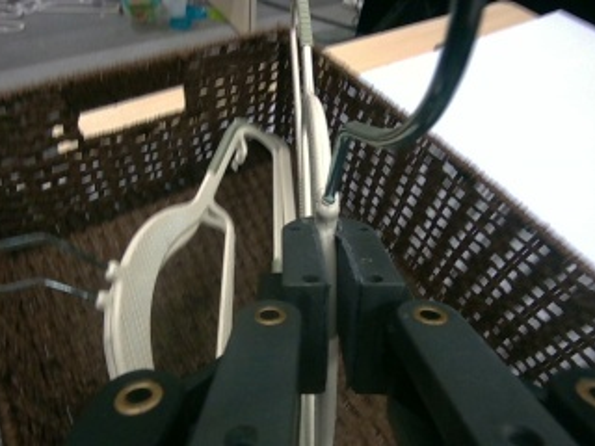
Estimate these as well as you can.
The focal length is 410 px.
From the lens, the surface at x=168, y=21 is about 182.3cm away.
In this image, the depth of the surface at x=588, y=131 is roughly 48.0cm.
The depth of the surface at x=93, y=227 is 31.8cm.
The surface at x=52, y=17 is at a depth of 175.8cm.
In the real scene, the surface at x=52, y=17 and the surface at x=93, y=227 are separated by 193.9cm, point to point.
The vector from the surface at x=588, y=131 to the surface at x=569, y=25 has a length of 29.2cm.
